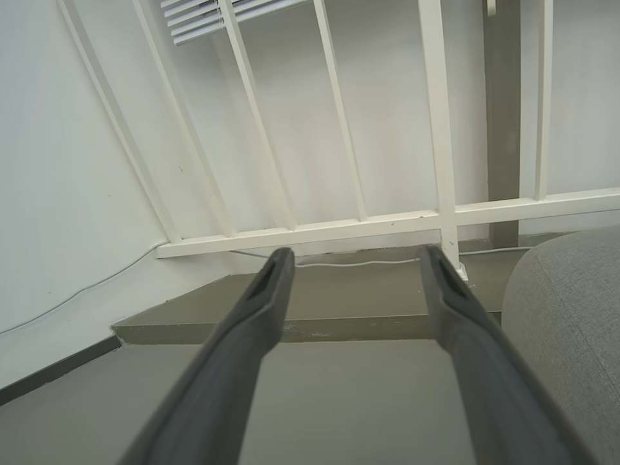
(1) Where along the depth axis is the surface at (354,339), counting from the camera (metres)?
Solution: 0.773 m
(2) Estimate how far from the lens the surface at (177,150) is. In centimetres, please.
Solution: 96.9 cm
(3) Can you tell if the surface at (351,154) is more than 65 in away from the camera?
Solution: no
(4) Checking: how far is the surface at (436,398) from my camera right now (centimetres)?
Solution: 58.0 cm
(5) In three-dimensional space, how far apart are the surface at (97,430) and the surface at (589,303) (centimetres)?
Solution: 98.2 cm
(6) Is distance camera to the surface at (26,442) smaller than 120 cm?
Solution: yes
